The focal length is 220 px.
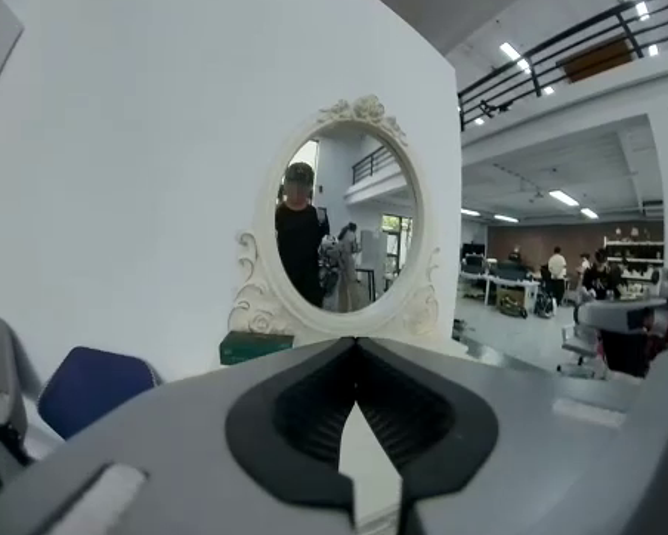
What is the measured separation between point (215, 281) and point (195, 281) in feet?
0.155

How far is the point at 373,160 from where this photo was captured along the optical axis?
0.607m

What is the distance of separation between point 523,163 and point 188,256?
371.7 centimetres

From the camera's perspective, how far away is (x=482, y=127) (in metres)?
2.054

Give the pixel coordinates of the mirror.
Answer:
[350, 215]

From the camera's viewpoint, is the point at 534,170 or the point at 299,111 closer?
the point at 299,111

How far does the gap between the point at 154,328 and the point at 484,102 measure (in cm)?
387.4

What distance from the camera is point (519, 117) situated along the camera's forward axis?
1573 mm

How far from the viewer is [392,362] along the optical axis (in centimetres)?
8.2

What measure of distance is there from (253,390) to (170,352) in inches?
24.40

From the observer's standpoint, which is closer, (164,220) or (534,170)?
(164,220)

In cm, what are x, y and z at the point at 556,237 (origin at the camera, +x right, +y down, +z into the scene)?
(487.4, -49.3, 354.8)

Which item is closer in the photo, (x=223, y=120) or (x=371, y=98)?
(x=223, y=120)

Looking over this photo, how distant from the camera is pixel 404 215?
664 mm

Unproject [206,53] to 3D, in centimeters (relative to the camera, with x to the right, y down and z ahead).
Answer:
(-36.4, -55.8, 39.4)

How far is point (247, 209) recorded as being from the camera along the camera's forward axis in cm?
50.1

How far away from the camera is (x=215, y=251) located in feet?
1.633

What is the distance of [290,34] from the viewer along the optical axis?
1.443 feet
